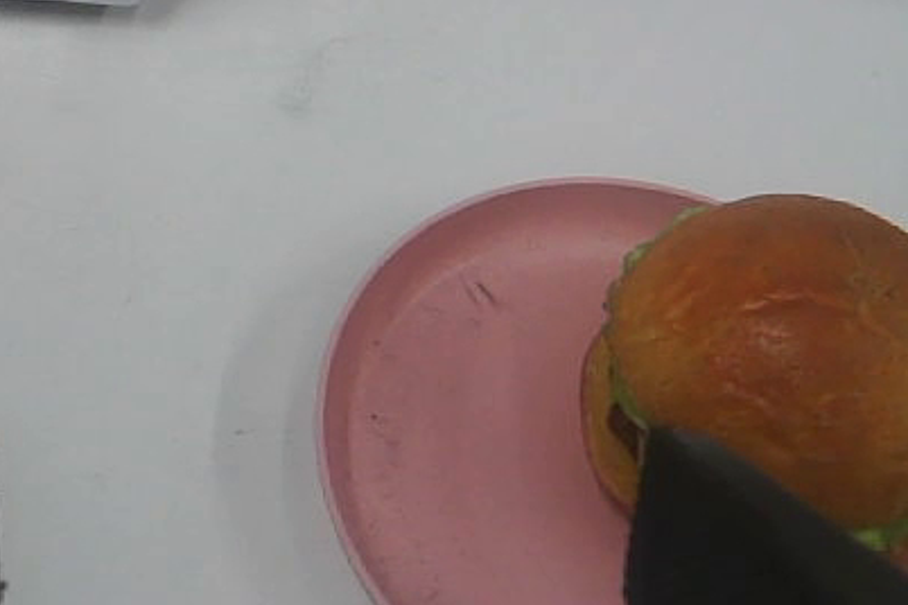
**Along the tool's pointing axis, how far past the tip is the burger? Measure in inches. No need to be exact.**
5 inches

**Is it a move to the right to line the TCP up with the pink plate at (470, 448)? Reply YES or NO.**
YES

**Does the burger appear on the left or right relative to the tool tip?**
right

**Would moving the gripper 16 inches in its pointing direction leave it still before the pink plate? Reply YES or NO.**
NO

